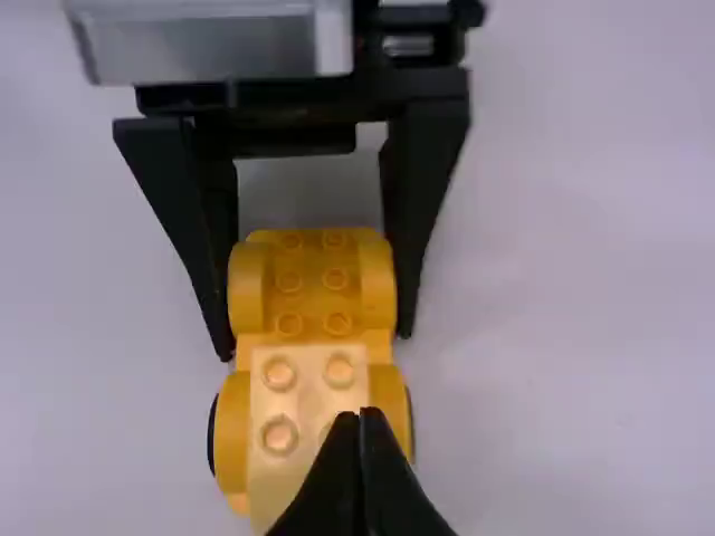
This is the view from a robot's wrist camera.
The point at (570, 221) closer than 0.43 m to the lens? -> yep
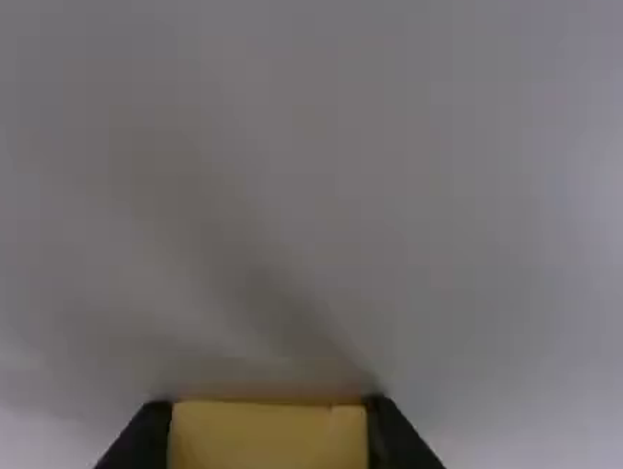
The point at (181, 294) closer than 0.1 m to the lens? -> yep
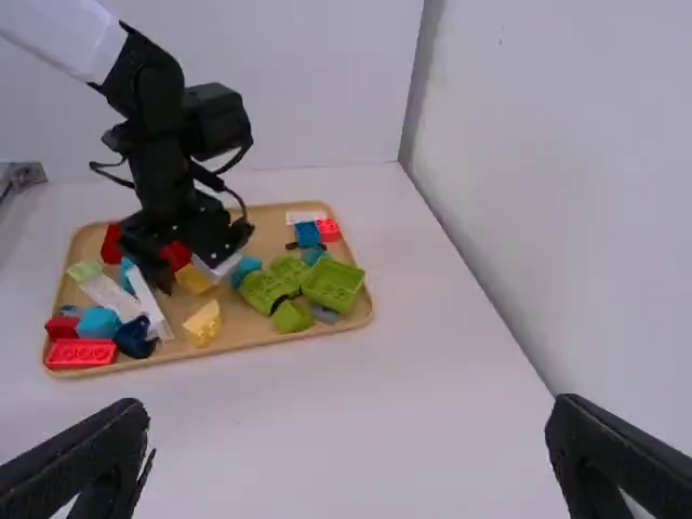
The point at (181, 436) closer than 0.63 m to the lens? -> yep
